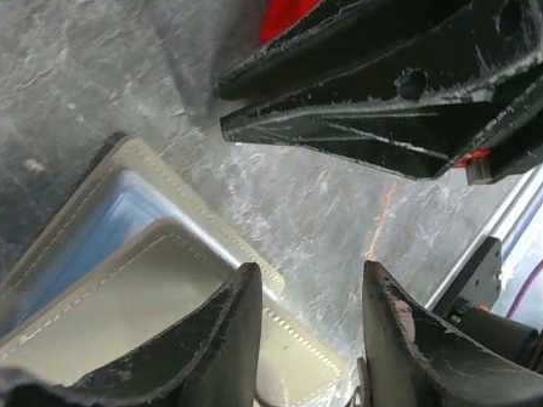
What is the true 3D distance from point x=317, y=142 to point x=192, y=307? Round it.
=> I get 7 cm.
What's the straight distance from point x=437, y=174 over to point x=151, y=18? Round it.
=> It's about 11 cm.
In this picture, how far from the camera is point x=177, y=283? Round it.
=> Somewhere near 15 cm.
